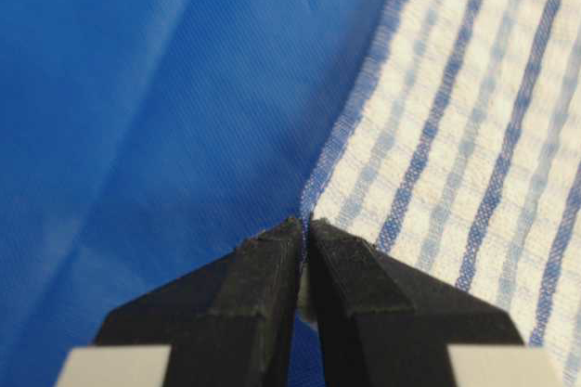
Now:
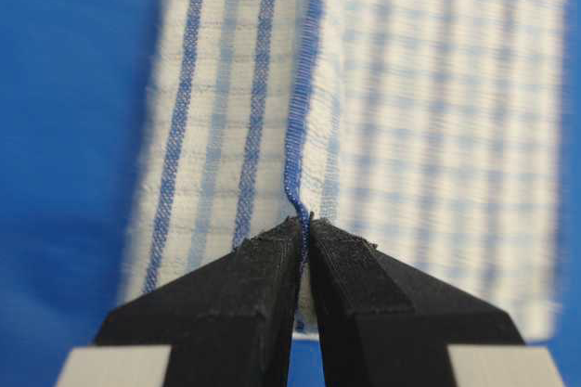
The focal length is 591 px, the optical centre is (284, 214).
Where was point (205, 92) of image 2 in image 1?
out of view
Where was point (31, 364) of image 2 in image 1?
out of view
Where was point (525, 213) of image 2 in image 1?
out of view
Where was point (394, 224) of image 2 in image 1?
out of view
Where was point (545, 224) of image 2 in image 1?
out of view
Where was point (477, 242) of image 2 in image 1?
out of view
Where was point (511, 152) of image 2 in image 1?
out of view
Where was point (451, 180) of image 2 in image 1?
out of view
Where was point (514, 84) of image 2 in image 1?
out of view
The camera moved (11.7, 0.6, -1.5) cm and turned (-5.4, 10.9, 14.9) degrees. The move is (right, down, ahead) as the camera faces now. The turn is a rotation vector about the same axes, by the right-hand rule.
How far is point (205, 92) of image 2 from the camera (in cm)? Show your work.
Same point in image 1: out of view, so can't triangulate
Depth by eye ≈ 22.8 cm
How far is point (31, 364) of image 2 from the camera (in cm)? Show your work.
Same point in image 1: out of view, so can't triangulate
Depth by eye ≈ 20.4 cm
